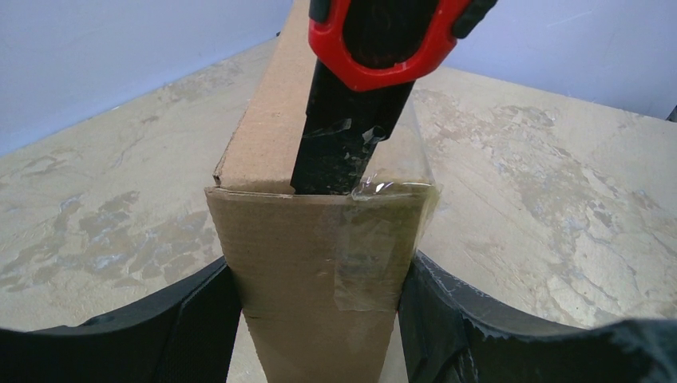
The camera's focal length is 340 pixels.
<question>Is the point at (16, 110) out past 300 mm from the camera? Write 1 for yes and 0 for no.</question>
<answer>1</answer>
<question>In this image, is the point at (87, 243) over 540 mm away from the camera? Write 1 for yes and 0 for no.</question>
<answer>0</answer>
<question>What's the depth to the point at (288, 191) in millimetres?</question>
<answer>95 mm</answer>
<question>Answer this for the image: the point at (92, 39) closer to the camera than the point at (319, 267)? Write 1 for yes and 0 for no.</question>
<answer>0</answer>
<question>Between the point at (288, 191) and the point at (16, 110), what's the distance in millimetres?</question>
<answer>516 mm</answer>
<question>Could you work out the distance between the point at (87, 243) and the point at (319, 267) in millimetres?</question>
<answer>291 mm</answer>
